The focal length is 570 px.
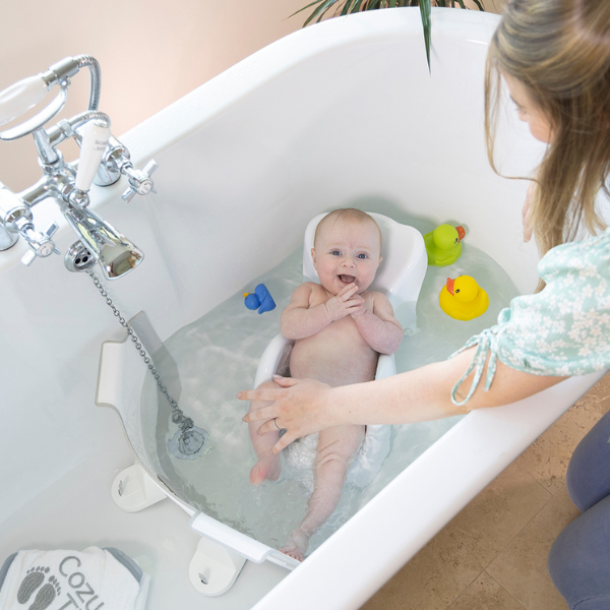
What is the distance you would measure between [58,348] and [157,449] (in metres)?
0.31

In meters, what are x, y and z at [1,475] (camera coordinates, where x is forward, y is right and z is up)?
(1.20, -0.64, -0.36)

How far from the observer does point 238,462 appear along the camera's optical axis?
1.26 m

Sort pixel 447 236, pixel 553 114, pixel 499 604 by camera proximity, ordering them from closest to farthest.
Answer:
pixel 553 114
pixel 499 604
pixel 447 236

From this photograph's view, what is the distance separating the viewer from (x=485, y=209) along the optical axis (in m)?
1.48

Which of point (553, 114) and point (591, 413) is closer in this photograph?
point (553, 114)

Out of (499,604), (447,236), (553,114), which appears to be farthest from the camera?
(447,236)

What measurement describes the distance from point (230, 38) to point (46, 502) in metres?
1.43

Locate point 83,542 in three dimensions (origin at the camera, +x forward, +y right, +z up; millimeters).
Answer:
(1215, -472, -507)

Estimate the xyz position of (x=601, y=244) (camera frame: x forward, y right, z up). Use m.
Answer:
(0.58, 0.30, 0.06)

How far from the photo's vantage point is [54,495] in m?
1.27

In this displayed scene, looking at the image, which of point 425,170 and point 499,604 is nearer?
point 499,604

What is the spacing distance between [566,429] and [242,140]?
3.58 ft

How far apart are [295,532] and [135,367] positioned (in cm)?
49

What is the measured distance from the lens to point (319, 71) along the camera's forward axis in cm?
131

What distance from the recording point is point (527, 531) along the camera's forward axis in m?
1.33

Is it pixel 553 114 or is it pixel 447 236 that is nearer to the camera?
pixel 553 114

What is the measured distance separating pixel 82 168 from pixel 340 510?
2.62ft

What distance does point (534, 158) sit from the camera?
1265 millimetres

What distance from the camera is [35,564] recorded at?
1.17m

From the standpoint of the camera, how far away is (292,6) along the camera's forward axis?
6.14ft

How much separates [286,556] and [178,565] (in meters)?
0.35

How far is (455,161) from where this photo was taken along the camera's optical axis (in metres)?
1.46
